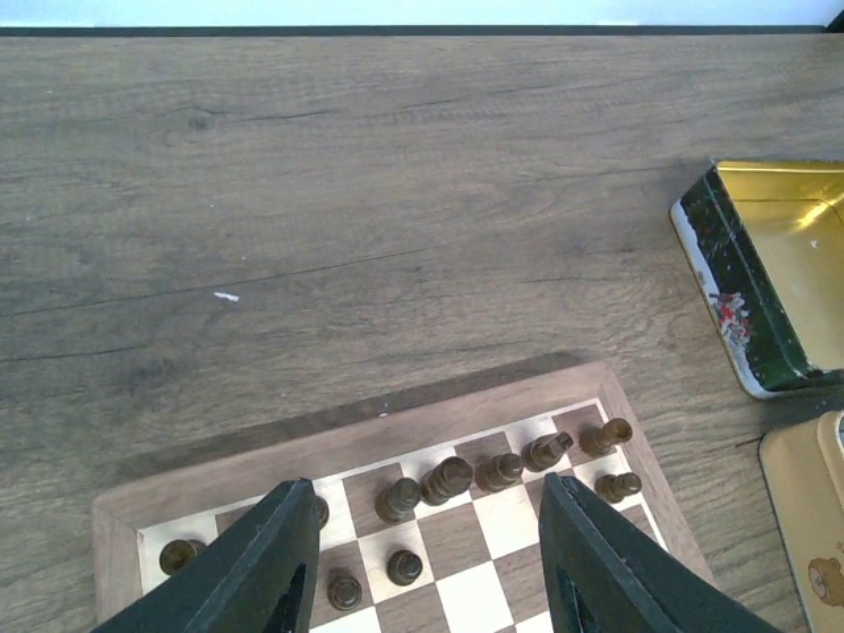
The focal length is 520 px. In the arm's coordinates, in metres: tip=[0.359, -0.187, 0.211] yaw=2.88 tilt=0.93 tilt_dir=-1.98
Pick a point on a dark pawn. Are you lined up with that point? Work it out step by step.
Dark pawn: at (405, 566)
Spot straight below the gripper: (360, 559)
Offset right in the image ≈ 0.018 m
Offset up in the image ≈ -0.003 m
Image right, in the arm's axes = (cos(yaw), sin(yaw)) = (cos(2.88), sin(2.88)) = (-0.966, 0.259)
Image up, in the arm's axes = (-sin(yaw), cos(yaw)) = (-0.259, -0.966)
Move = offset right × image right + offset up × image up = 0.018 × (-0.966, 0.259) + (-0.003) × (-0.259, -0.966) = (-0.017, 0.008) m
Goal = tip + move = (0.359, -0.187) + (-0.017, 0.008) = (0.342, -0.179) m
Length of the move = √((-0.017)² + 0.008²) = 0.019 m
Lined up (within 0.02 m)? 0.019 < 0.02, so yes
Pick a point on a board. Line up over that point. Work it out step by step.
Board: at (479, 586)
Spot straight below the gripper: (360, 559)
Offset right in the image ≈ 0.058 m
Offset up in the image ≈ -0.011 m
Image right, in the arm's axes = (cos(yaw), sin(yaw)) = (cos(2.88), sin(2.88)) = (-0.966, 0.259)
Image up, in the arm's axes = (-sin(yaw), cos(yaw)) = (-0.259, -0.966)
Move = offset right × image right + offset up × image up = 0.058 × (-0.966, 0.259) + (-0.011) × (-0.259, -0.966) = (-0.053, 0.026) m
Goal = tip + move = (0.359, -0.187) + (-0.053, 0.026) = (0.306, -0.161) m
Length of the move = √((-0.053)² + 0.026²) = 0.059 m
Already lined up (within 0.02 m)? 0.059 ≥ 0.02, so no
